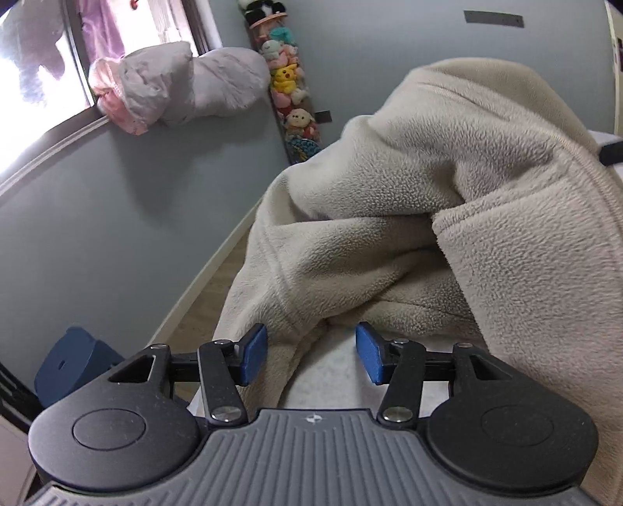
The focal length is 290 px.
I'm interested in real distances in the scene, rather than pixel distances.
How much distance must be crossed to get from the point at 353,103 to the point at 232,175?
0.904m

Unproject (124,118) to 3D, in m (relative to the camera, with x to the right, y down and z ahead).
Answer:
(-0.587, -0.456, 0.692)

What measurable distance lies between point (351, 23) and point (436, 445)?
191.2cm

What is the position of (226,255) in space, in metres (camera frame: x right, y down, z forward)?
(-0.413, -0.047, 1.381)

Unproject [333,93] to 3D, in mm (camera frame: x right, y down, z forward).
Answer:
(134, -1080, 1621)

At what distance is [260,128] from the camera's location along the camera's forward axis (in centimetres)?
155.7

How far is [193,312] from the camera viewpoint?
1.155 metres

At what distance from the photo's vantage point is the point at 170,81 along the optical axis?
2.560 feet

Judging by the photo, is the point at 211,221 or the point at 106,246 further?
the point at 211,221

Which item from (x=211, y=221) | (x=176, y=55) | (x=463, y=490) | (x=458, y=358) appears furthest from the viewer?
(x=211, y=221)

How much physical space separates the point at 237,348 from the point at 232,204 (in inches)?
55.00

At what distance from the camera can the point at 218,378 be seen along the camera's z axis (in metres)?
0.078

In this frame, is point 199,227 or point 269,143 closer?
point 199,227

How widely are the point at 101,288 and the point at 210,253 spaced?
566 mm

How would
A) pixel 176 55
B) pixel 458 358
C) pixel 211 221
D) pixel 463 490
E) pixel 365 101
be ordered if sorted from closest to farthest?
pixel 463 490 → pixel 458 358 → pixel 176 55 → pixel 211 221 → pixel 365 101

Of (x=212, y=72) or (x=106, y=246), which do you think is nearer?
(x=106, y=246)

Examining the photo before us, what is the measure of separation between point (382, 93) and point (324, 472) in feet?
6.258

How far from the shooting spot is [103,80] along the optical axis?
602mm

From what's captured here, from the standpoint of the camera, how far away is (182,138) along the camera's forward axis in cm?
107.8

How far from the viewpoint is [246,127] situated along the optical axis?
1458 mm

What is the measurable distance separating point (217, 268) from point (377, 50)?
1534 mm

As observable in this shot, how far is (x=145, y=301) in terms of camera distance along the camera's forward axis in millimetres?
954

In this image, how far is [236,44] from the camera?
1.311m
